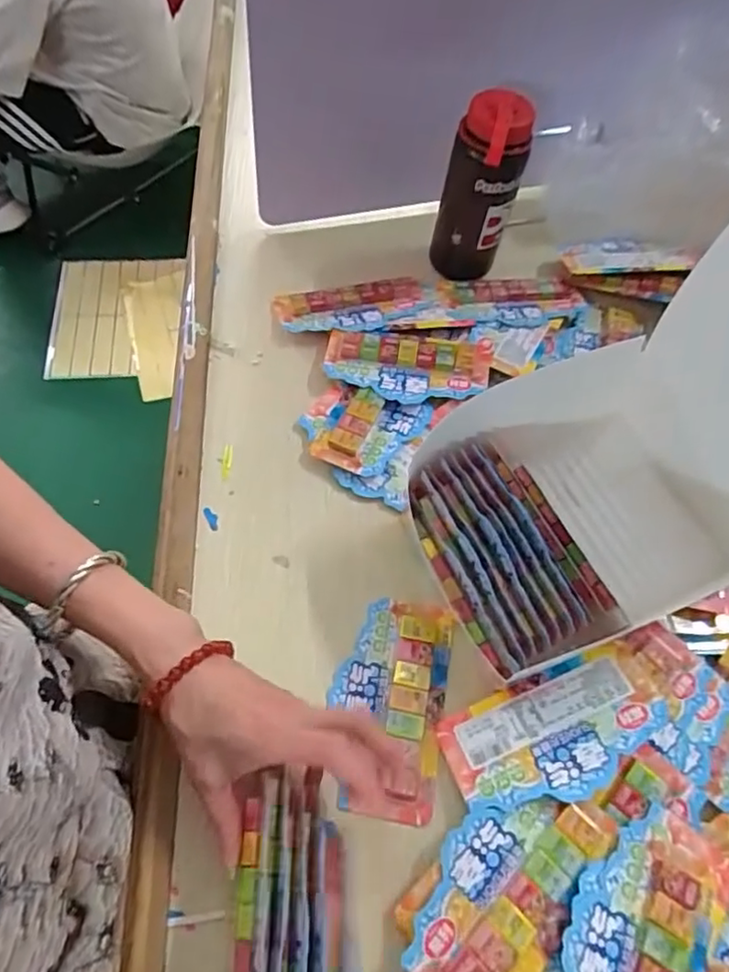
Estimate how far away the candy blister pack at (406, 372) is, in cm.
55.4
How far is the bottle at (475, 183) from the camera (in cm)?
56.0
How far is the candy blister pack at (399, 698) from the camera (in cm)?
43.3
